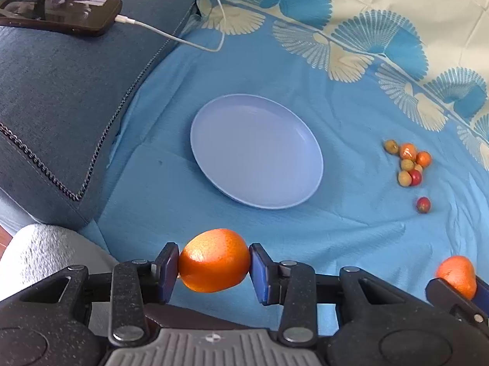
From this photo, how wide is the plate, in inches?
Approx. 7.6 inches.
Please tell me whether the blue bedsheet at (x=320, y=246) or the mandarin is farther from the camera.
The blue bedsheet.
